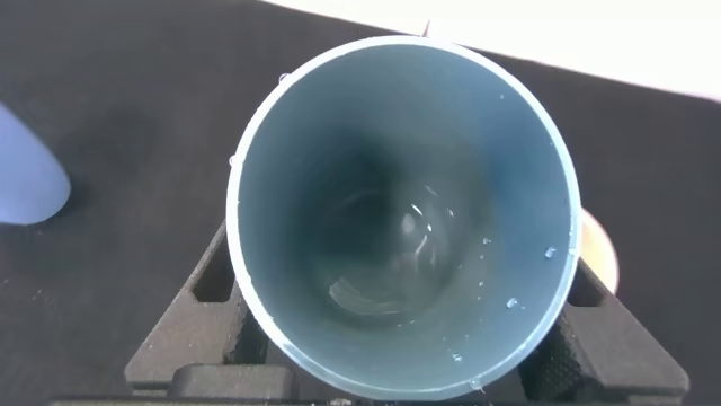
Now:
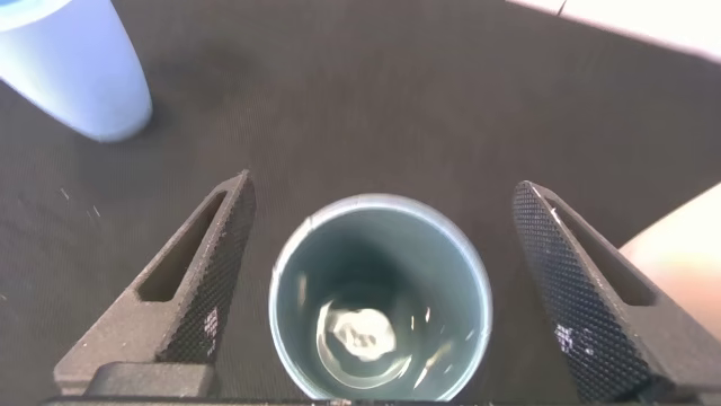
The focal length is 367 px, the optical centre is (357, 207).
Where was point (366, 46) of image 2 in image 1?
[256, 91]
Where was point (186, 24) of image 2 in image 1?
[83, 94]
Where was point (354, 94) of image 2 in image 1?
hidden
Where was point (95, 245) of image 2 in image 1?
[47, 321]
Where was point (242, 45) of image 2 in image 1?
[142, 108]
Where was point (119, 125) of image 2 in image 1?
[43, 211]
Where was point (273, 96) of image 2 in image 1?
[180, 154]
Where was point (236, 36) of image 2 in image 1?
[134, 100]
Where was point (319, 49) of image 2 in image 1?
[214, 100]
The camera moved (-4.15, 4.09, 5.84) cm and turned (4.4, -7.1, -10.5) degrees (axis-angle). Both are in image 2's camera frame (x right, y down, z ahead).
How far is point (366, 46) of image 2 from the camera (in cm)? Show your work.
Same point in image 1: (256, 91)
Lens distortion: small
With the camera's turn undone = (256, 91) rotated by (-4.4, 7.1, 10.5) degrees = (324, 112)
Parallax in y = 112 - 46 = 66 px
Pixels from centre = 112 - 207 = -95 px
Depth = (focal length * move down - pixels from centre * move ahead) / parallax = (367 * 4.09 - (-95) * 5.84) / 66 = (1501.03 - (-554.8)) / 66 = 2055.83 / 66 = 31.1 cm
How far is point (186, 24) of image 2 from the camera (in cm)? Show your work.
Same point in image 1: (83, 94)
Lens distortion: small
With the camera's turn undone = (83, 94) rotated by (-4.4, 7.1, 10.5) degrees = (173, 92)
Parallax in y = 92 - 24 = 68 px
Pixels from centre = 92 - 207 = -115 px
Depth = (focal length * move down - pixels from centre * move ahead) / parallax = (367 * 4.09 - (-115) * 5.84) / 68 = (1501.03 - (-671.6)) / 68 = 2172.63 / 68 = 32.0 cm
